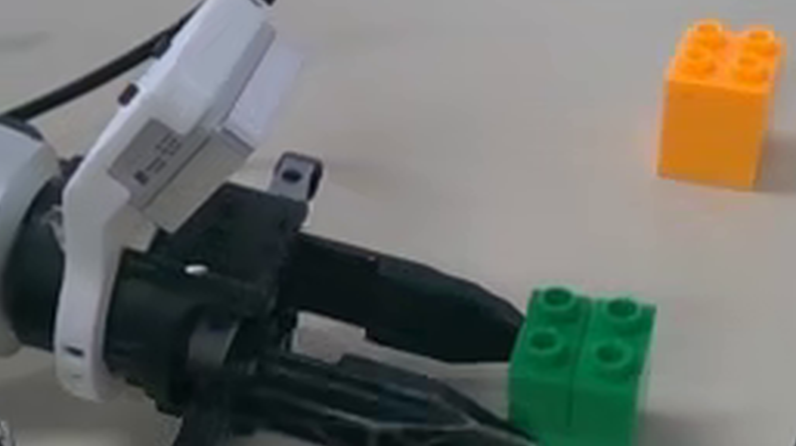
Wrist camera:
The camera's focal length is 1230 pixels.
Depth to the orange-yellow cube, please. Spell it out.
Fifteen inches.
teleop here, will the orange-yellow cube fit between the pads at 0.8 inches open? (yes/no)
No.
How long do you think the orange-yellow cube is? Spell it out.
Two inches.
